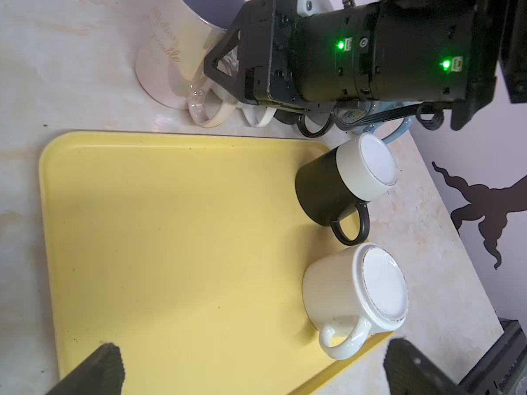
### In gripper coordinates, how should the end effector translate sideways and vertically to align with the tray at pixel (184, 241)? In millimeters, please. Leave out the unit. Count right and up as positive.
[-63, -79]

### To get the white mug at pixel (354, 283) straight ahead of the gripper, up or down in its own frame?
down

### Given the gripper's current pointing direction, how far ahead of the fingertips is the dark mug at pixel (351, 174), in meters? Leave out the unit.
0.248

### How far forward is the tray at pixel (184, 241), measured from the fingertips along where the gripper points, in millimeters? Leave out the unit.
175

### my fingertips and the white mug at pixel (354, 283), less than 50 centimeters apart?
yep

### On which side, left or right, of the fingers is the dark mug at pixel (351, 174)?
right

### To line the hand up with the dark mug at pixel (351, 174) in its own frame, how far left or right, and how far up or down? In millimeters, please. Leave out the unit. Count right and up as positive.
[117, -44]

